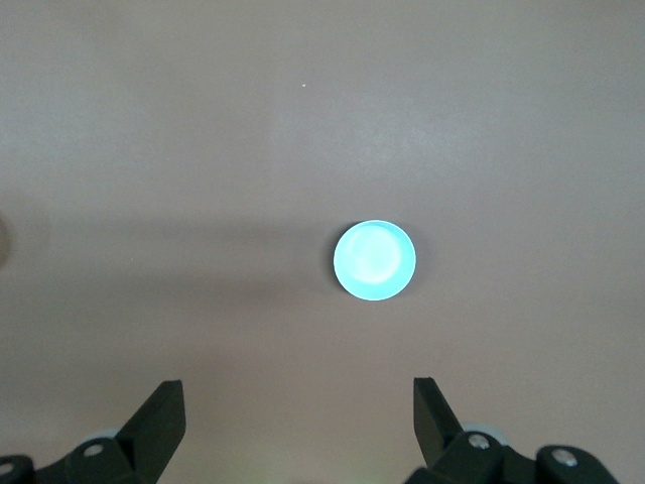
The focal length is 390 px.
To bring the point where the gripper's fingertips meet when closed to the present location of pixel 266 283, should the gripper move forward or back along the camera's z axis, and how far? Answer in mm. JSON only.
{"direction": "forward", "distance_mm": 451}

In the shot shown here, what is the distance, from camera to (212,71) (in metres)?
0.561

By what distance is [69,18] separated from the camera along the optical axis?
0.551m

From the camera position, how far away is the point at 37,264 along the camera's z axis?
61.3 centimetres

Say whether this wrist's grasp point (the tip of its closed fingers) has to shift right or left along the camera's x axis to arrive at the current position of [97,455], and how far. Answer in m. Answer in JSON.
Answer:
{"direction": "left", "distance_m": 0.049}

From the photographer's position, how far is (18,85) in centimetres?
56.7

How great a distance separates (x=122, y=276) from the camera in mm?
615

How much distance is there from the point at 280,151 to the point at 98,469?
1.707 ft

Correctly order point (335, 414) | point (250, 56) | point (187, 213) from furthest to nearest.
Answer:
1. point (335, 414)
2. point (187, 213)
3. point (250, 56)

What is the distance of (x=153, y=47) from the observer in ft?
1.826

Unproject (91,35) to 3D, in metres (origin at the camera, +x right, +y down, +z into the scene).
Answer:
(-0.336, -0.298, 0.555)

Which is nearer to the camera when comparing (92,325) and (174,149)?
(174,149)

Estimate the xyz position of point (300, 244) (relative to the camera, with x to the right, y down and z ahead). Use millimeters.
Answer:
(-37, 1, 603)

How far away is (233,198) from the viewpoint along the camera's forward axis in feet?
1.944

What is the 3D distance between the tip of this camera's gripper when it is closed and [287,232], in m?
0.446

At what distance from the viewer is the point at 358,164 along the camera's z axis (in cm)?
58.2

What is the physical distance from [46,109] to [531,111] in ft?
2.343

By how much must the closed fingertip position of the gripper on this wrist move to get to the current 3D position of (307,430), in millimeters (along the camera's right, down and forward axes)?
(-18, 255, 492)

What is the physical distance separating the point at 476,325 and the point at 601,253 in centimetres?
22.0

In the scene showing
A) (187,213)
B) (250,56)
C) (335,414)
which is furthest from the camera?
(335,414)

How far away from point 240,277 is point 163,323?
0.148 metres

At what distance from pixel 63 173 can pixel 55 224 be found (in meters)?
0.080

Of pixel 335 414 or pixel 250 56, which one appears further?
pixel 335 414

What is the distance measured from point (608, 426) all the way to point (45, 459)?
3.153 feet

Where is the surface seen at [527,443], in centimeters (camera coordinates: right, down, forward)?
(34.3, 33.8, 65.5)

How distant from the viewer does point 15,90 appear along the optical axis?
1.864 feet
